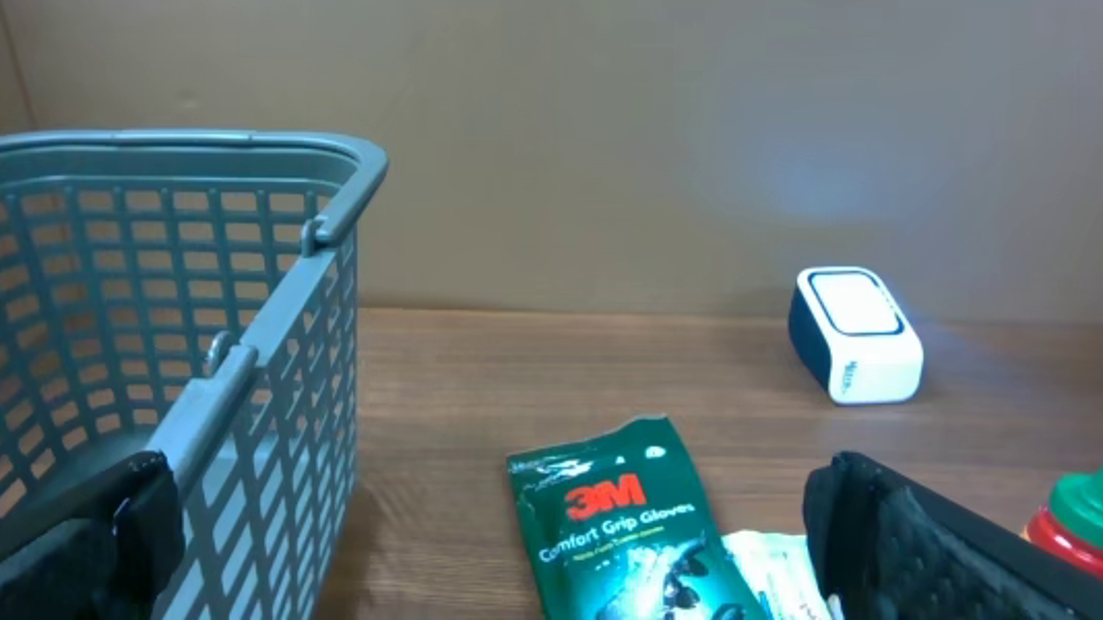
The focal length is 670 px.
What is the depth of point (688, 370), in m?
0.681
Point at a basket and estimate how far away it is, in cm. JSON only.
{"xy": [69, 259], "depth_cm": 50.3}
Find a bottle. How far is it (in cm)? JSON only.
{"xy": [1095, 525], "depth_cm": 31.7}
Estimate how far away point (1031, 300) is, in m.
0.741
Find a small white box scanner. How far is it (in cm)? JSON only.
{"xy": [854, 333], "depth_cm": 62.4}
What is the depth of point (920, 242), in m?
0.723
